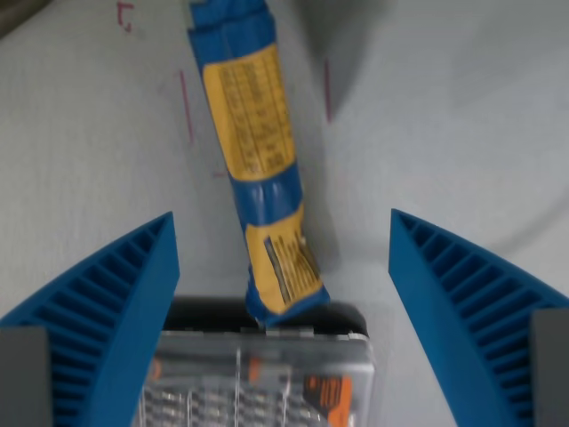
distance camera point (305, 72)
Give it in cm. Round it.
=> ~24 cm
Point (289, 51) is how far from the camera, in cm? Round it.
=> ~24 cm
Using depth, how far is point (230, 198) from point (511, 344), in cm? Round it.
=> ~19 cm
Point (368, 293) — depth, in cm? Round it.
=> ~29 cm
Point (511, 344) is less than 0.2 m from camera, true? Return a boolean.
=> True
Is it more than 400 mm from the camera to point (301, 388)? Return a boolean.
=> False
